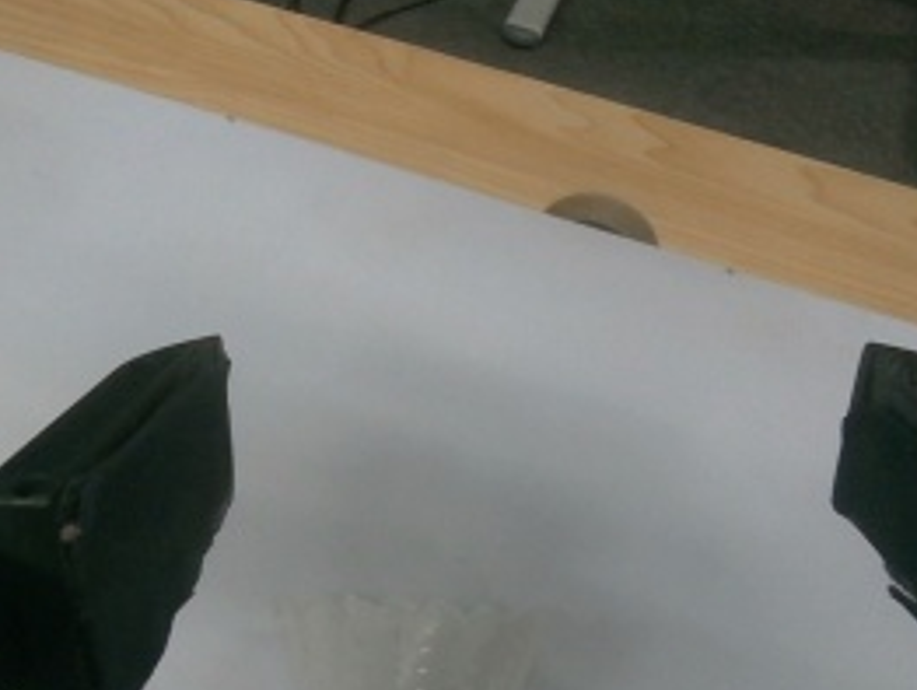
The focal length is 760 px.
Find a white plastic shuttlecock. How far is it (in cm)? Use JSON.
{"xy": [414, 667], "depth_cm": 20.5}
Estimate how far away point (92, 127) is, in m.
0.292
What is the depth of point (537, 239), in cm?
28.4
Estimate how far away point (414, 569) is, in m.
0.218
